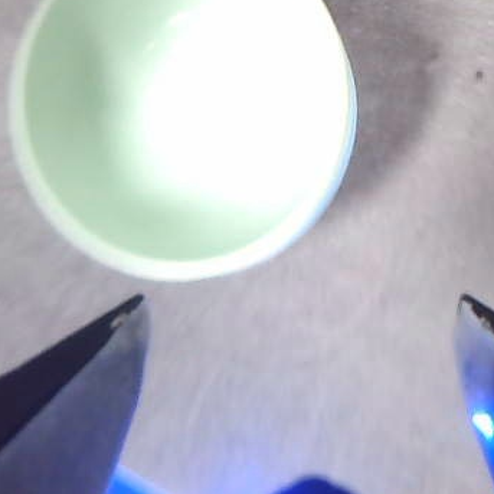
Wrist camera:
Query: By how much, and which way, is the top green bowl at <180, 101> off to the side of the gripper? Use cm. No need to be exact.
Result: 6 cm to the left.
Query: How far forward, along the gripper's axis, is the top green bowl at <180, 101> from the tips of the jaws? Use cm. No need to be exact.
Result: About 21 cm.
